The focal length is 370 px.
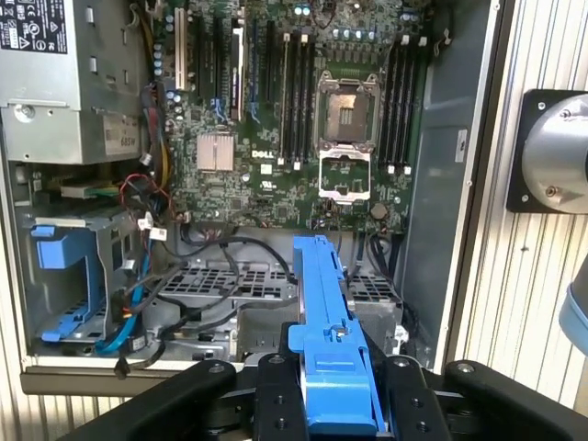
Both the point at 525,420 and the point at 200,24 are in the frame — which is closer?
the point at 525,420

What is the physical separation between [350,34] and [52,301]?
17.58 inches

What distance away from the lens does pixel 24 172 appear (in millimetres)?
332

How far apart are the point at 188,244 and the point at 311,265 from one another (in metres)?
0.34

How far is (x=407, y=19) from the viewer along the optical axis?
0.41 meters

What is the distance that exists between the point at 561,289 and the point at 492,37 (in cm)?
43.0

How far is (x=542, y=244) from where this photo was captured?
525 millimetres

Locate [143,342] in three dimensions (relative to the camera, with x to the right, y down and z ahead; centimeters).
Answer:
(-16.0, 12.5, 38.6)

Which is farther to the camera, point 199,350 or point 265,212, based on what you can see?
point 265,212

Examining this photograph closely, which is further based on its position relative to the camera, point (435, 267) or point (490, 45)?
point (435, 267)

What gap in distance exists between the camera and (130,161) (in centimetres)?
44.3

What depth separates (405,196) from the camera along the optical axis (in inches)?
18.80

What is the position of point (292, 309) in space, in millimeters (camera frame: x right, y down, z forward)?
(-1, 95, 412)

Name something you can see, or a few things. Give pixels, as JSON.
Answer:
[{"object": "loose black cables", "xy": [236, 270]}]

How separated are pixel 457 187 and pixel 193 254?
12.30 inches

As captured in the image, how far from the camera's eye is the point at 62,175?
366 millimetres

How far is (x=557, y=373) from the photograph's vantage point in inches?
23.04

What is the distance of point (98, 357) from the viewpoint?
0.35m
